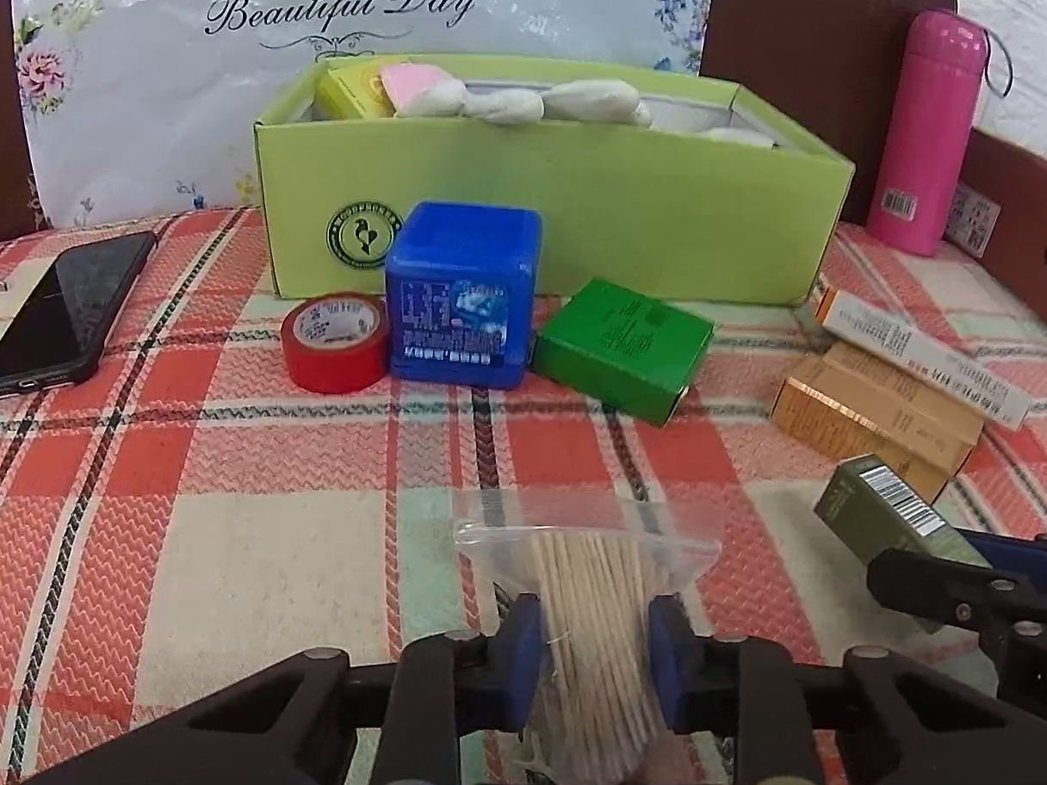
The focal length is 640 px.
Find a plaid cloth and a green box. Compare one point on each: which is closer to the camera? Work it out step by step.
Plaid cloth: pixel (133, 537), depth ≈ 17.2 cm
Green box: pixel (631, 350), depth ≈ 25.2 cm
Compare the depths: 17.2 < 25.2
Closer to the camera: plaid cloth
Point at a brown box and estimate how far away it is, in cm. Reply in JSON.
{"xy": [846, 404], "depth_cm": 24.8}
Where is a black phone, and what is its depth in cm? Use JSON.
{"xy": [52, 343], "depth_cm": 22.0}
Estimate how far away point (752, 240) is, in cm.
30.1
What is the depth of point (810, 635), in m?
0.189
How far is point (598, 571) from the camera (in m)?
0.158
